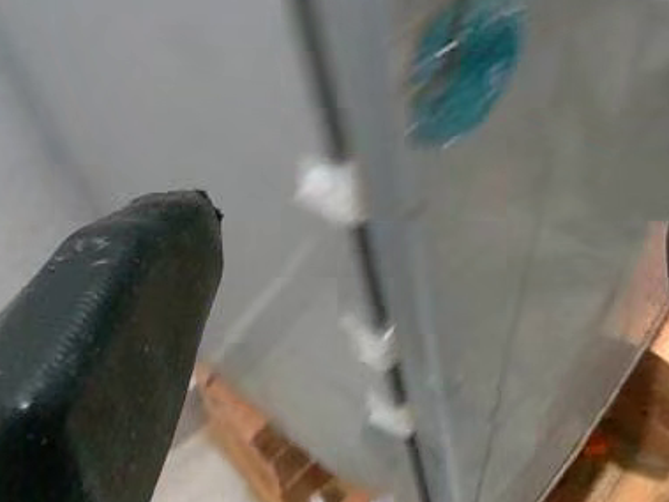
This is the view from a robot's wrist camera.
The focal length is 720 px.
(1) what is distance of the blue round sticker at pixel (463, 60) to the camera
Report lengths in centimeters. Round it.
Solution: 29 cm
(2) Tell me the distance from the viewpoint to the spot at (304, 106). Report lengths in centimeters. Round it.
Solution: 31 cm
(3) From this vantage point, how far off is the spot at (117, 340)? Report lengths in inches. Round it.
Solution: 3 in
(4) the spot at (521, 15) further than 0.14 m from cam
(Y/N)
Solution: Y
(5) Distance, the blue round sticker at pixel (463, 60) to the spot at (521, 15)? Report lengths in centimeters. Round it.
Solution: 4 cm
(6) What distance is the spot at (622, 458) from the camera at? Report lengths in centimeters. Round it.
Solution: 86 cm
